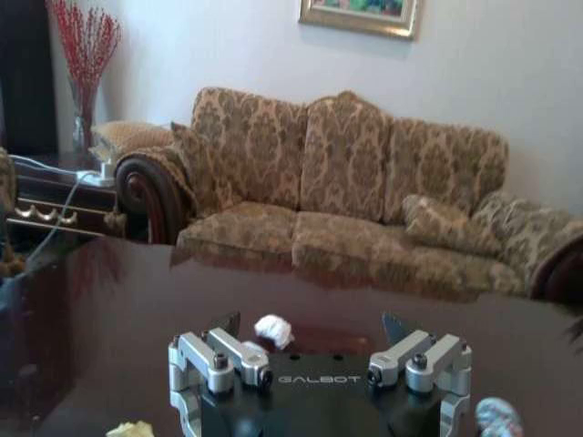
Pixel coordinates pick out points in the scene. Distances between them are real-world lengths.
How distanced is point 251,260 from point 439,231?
3.412 ft

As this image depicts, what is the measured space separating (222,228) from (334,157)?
860mm

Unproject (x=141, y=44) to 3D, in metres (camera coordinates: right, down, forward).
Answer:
(-1.150, -0.984, 2.167)

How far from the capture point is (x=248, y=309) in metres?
0.72

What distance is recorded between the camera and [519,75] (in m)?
2.11

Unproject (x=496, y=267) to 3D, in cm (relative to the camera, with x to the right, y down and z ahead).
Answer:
(96.4, 16.5, 142.7)

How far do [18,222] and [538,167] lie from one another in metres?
3.33

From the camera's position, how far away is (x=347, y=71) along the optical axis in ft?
7.09

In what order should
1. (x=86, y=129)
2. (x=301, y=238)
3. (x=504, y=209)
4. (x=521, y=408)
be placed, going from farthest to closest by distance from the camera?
(x=86, y=129), (x=504, y=209), (x=301, y=238), (x=521, y=408)

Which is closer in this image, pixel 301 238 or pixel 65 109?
pixel 301 238

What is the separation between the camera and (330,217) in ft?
5.96

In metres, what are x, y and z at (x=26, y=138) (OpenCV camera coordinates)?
(-1.887, -0.433, 2.037)

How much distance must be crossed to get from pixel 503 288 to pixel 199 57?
7.115 feet

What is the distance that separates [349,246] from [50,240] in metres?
1.59

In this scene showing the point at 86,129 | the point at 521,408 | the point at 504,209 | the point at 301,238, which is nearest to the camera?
the point at 521,408

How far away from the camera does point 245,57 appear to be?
7.087ft

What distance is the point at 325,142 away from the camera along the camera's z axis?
1.93 metres

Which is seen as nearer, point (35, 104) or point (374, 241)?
point (374, 241)

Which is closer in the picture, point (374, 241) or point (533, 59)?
point (374, 241)

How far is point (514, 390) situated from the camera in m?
0.59

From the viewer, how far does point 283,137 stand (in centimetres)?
194.0

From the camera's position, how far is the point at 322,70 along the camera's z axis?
216.3 cm

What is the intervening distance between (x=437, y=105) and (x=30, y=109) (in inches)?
114.33
